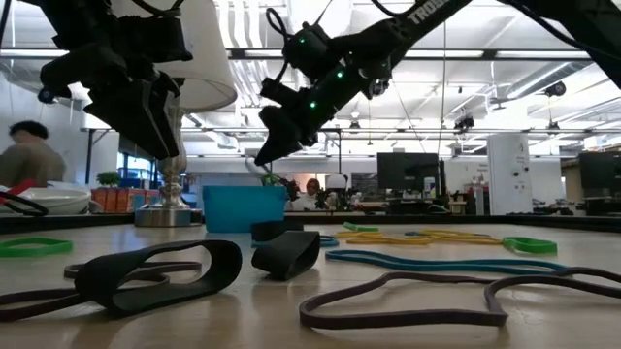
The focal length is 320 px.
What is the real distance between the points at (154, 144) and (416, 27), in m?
0.381
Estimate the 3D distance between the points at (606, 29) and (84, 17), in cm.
58.5
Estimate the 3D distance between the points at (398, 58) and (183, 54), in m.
0.314
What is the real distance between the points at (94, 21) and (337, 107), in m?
0.309
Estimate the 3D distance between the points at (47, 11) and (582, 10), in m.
0.603
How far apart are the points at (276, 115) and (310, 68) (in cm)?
11.6
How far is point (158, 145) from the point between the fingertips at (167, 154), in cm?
2.4
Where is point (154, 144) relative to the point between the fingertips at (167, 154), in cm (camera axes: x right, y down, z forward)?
-0.2, -0.8, -2.4
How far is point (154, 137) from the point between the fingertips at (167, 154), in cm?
3.1
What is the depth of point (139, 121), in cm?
31.0
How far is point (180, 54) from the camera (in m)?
0.346
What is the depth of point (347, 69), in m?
0.464
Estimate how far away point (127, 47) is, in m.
0.303
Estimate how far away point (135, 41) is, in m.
0.306
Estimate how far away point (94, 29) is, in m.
0.301
